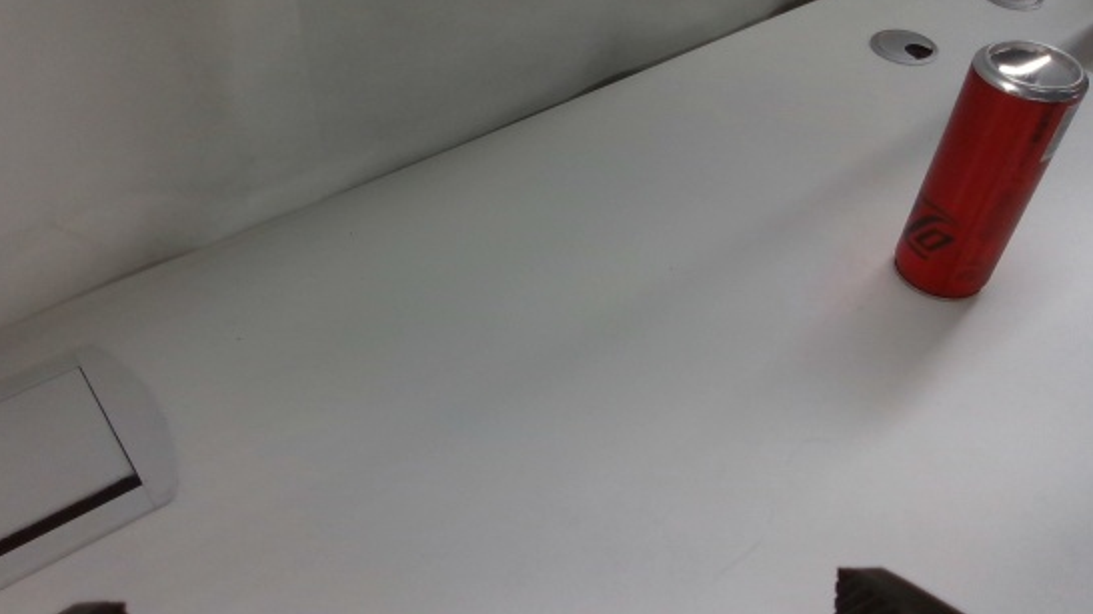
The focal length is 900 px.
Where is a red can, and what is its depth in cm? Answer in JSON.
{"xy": [1025, 87], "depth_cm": 41.7}
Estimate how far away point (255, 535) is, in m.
0.421
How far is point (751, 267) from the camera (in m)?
0.512
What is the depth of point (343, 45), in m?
0.511
